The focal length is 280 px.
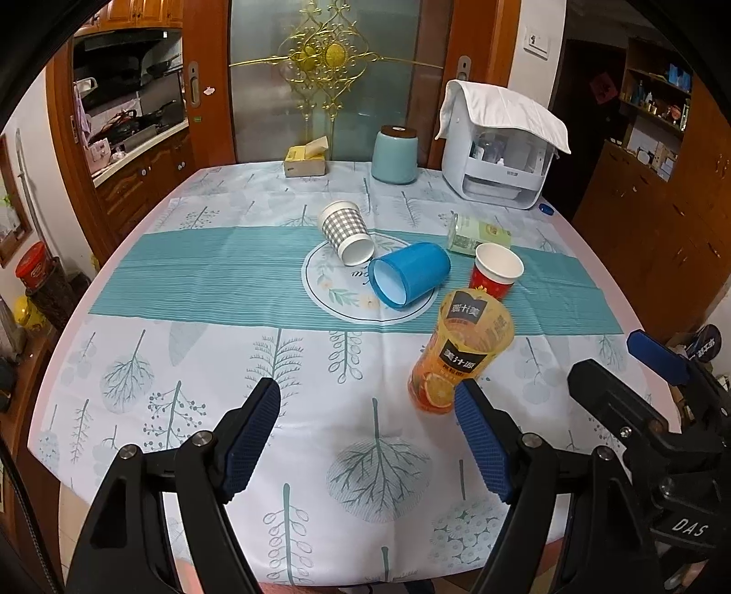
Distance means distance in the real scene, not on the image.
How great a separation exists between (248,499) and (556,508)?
320 millimetres

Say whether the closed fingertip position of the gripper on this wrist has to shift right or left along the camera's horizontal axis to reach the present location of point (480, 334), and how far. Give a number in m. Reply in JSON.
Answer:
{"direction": "right", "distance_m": 0.101}

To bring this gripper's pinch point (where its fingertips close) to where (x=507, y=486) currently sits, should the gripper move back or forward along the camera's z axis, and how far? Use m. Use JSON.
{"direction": "back", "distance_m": 0.071}

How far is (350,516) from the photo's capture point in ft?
0.654

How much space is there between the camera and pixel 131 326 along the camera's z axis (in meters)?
0.305

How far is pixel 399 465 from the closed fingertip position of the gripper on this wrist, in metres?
0.156

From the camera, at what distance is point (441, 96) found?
603mm

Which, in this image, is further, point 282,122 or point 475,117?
point 282,122

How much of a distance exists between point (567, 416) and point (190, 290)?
0.545m

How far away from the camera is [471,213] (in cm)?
57.6

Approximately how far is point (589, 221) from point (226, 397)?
2475mm

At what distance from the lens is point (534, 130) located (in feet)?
1.414

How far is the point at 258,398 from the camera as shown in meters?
0.096

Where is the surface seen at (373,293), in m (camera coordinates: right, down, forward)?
(0.013, -0.022, 0.379)

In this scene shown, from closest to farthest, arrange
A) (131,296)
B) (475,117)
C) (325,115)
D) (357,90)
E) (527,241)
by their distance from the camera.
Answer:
(131,296) < (475,117) < (527,241) < (357,90) < (325,115)

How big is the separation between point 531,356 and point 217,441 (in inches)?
14.77

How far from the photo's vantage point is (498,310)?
213mm

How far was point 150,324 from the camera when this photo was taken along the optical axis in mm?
312

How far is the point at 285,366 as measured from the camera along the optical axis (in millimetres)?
297

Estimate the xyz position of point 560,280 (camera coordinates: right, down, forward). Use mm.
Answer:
(381, -57, 446)

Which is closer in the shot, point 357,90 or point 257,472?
point 257,472

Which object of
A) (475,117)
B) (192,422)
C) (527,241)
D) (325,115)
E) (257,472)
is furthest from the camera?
(325,115)

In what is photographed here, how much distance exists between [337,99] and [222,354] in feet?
2.351

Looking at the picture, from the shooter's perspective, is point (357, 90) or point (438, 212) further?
point (357, 90)

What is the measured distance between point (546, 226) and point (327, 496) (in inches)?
29.18

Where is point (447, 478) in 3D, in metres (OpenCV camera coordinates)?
(0.081, 0.162, 0.227)

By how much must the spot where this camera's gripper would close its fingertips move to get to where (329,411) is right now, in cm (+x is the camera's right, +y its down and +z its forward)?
(-3.3, 6.6, 13.8)
